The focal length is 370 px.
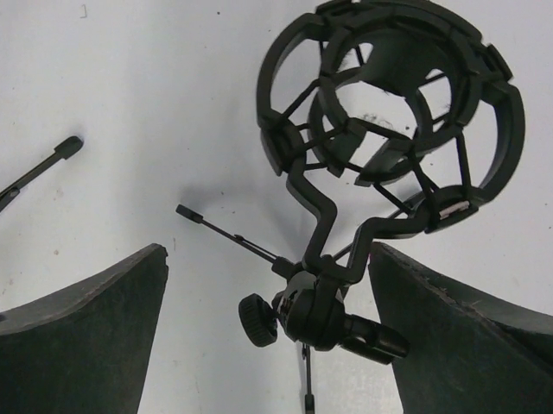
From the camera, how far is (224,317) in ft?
0.988

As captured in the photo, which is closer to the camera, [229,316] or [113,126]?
[229,316]

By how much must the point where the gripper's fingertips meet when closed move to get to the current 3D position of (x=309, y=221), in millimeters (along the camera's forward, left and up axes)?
(157, -31, 6)

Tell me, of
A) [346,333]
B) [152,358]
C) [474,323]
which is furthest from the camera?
[152,358]

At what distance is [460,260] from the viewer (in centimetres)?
29.7

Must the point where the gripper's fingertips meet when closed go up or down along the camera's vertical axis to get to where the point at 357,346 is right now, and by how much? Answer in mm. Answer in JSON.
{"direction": "down", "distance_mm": 24}

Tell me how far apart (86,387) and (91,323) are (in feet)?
0.048

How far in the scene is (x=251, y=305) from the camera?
15.4cm

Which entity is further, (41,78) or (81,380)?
(41,78)

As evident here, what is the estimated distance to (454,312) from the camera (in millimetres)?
83

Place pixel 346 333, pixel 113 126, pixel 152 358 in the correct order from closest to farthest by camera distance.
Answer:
pixel 346 333 < pixel 152 358 < pixel 113 126

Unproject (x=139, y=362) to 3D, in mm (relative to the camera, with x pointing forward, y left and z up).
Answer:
(117, 44, -50)

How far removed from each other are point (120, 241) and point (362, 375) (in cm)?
22.6

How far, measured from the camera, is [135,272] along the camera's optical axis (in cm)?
11.2

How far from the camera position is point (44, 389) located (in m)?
0.067

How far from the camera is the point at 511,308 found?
85 millimetres

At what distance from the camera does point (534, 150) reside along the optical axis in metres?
0.304

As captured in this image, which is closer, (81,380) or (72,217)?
(81,380)

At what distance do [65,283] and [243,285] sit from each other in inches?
6.02

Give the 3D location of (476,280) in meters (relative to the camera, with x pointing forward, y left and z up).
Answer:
(0.295, -0.158, -0.058)

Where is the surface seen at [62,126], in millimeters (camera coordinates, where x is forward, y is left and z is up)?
(326, 191, 72)

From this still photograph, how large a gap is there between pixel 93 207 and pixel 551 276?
1.239 ft

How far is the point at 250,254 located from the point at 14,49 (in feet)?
0.953

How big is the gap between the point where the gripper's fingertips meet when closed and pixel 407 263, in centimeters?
5.4

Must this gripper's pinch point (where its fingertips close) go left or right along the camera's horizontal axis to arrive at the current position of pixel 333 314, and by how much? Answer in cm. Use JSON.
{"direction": "right", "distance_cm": 2.0}

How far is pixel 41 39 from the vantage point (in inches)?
13.23

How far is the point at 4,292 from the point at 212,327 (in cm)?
18.4
